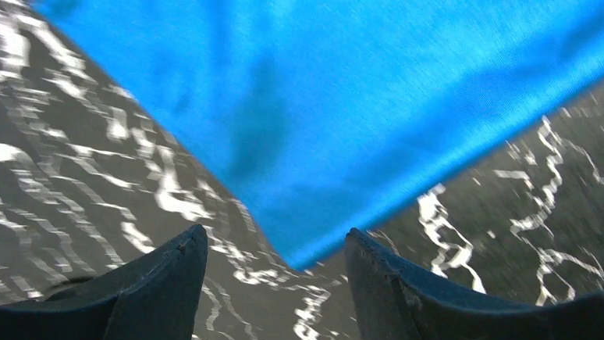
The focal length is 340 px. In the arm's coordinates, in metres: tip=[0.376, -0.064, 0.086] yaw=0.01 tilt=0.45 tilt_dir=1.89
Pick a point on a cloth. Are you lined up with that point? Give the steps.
Cloth: pixel (335, 101)
Spot straight below the gripper: (291, 169)
Error right in the picture ≈ 0.023 m
Error up in the picture ≈ 0.044 m
Picture right, in the arm's axes = (cos(yaw), sin(yaw)) = (cos(0.01), sin(0.01)) = (1.000, 0.010)
Picture up, in the arm's axes = (-sin(yaw), cos(yaw)) = (-0.010, 1.000)
Move = error right × picture right + error up × picture up = 0.023 × (1.000, 0.010) + 0.044 × (-0.010, 1.000) = (0.023, 0.044) m
Target = tip + move = (0.376, -0.064) + (0.023, 0.044) = (0.399, -0.020) m
Length of the move = √(0.023² + 0.044²) = 0.050 m
Lined up (within 0.02 m)? 0.050 ≥ 0.02, so no
